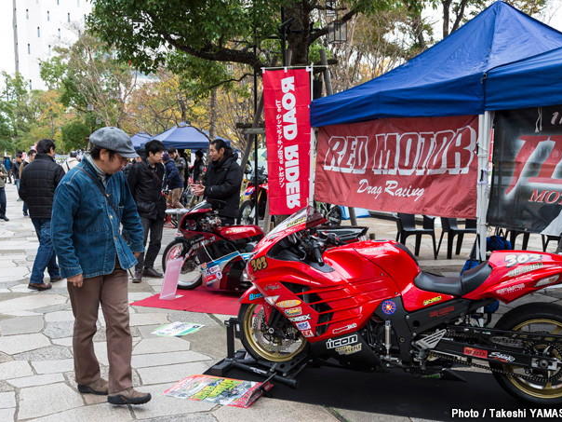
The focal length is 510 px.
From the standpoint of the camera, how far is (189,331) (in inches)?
206

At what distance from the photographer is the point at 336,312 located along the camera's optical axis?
12.2 ft

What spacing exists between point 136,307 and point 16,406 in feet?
8.19

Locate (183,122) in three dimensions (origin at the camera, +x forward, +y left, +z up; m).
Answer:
(22.77, 4.34, 3.95)

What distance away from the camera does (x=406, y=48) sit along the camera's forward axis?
20128mm

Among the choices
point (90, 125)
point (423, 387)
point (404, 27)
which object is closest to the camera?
point (423, 387)

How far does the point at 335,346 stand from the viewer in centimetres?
370

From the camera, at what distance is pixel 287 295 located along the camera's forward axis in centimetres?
382

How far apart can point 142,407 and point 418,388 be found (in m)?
2.01

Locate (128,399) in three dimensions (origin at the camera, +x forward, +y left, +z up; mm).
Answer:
(3525, 1052, -1300)

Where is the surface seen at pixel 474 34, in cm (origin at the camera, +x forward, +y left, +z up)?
(592, -224, 205)

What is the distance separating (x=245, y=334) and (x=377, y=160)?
2805 millimetres

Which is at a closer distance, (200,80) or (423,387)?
(423,387)

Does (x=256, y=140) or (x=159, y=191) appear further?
(x=256, y=140)

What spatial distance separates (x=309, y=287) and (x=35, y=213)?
15.5ft

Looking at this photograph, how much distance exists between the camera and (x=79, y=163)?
3.64 meters

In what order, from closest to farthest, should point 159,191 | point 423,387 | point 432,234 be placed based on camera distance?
point 423,387
point 159,191
point 432,234

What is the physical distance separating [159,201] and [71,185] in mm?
3933

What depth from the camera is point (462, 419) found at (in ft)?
11.0

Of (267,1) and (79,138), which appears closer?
(267,1)

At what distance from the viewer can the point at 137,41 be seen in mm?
9498

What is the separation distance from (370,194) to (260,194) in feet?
25.0

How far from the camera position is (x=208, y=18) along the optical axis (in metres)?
8.68
